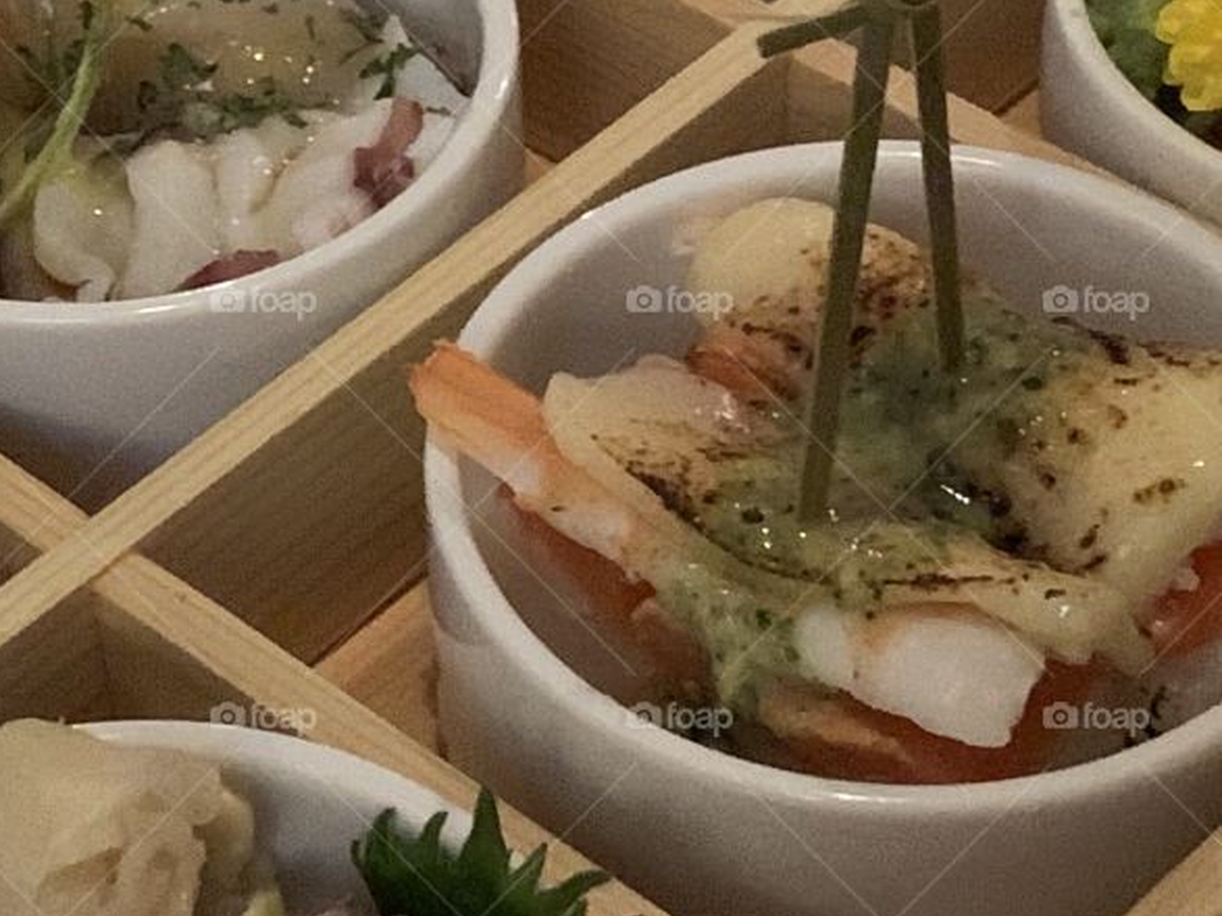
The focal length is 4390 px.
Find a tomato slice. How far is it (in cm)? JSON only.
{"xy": [910, 744], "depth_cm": 38.2}
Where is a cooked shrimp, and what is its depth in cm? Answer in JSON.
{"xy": [835, 652], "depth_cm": 38.2}
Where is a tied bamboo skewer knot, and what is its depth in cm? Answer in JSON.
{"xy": [898, 17], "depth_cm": 35.1}
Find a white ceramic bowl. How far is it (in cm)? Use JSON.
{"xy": [190, 336], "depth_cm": 42.5}
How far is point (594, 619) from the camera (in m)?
0.406
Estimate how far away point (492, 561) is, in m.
0.407
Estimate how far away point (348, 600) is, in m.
0.441
